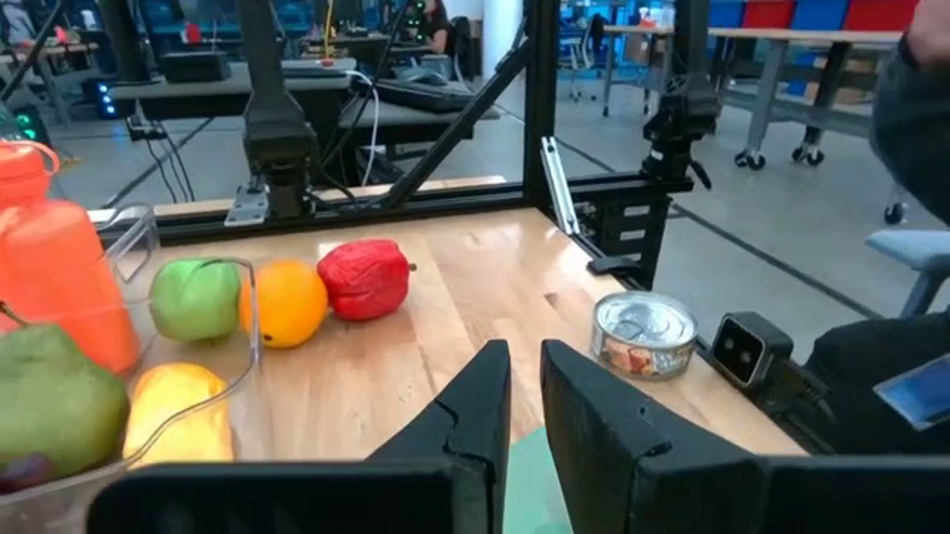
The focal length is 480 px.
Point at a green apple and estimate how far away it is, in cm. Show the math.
Pixel: (195, 297)
Endpoints: (150, 299), (239, 299)
Apparent size = 239 - 150 = 89 px
Real size ≈ 7.1 cm
Depth = focal length * real size / apparent size = 480 * 7.1 / 89 = 38.3 cm
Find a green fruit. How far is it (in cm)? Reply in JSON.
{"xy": [54, 401], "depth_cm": 28.1}
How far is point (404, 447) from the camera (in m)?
0.061
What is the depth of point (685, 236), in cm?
279.3
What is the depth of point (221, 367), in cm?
40.6
